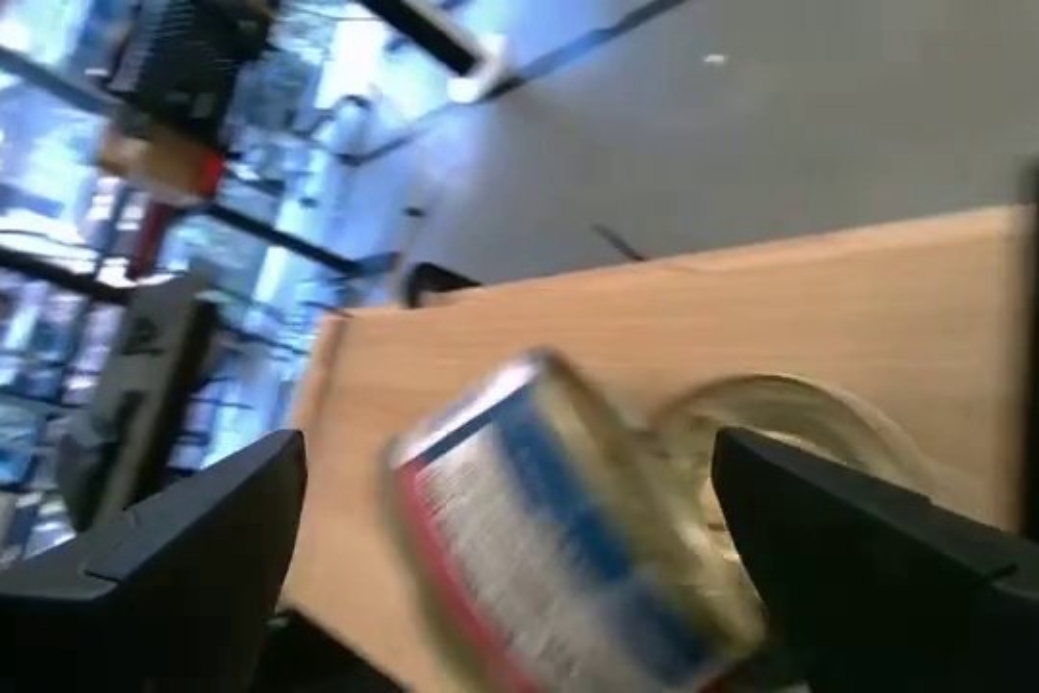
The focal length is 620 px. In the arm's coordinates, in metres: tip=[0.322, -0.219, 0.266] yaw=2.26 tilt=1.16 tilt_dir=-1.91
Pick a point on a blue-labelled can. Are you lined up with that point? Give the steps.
Blue-labelled can: pixel (572, 520)
Where the gripper would land if it went straight down: (820, 553)
Error right in the picture ≈ -0.022 m
Error up in the picture ≈ 0.000 m
Picture right, in the arm's axes = (cos(yaw), sin(yaw)) = (cos(2.26), sin(2.26)) = (-0.636, 0.772)
Picture up, in the arm's axes = (-sin(yaw), cos(yaw)) = (-0.772, -0.636)
Move = error right * picture right + error up * picture up = -0.022 * (-0.636, 0.772) + 0.000 * (-0.772, -0.636) = (0.014, -0.017) m
Goal = tip + move = (0.322, -0.219) + (0.014, -0.017) = (0.336, -0.236) m
Length of the move = sqrt(0.014^2 + (-0.017)^2) = 0.022 m
Lined up (within 0.02 m)? 0.022 >= 0.02, so no
